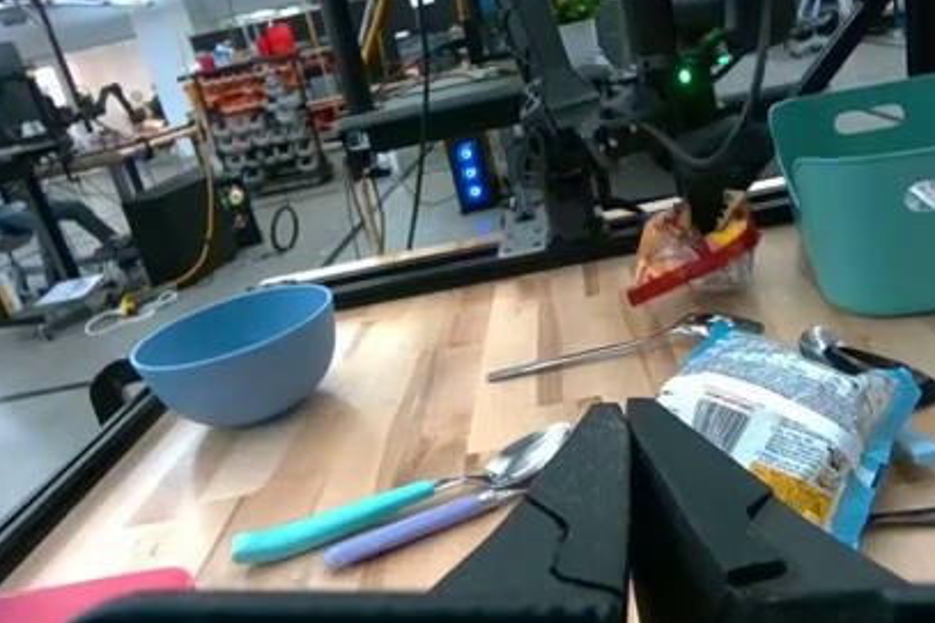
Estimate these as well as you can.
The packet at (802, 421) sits 24 centimetres from the gripper's fingertips.
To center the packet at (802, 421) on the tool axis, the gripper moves 10 centimetres right and 11 centimetres down.
